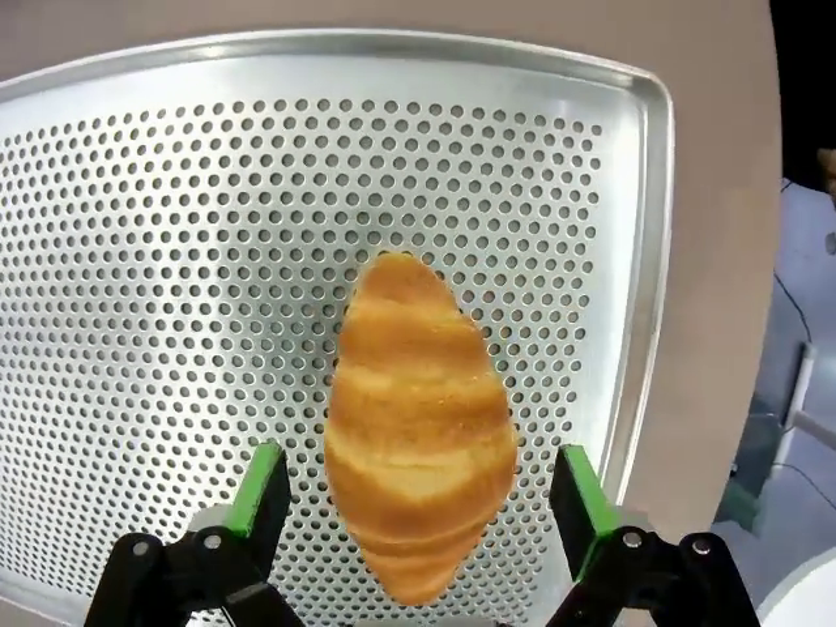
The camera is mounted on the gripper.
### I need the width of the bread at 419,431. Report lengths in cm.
6.3

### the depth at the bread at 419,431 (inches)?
5.5

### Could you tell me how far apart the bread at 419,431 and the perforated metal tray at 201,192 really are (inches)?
4.6

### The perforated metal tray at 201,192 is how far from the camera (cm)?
15.9

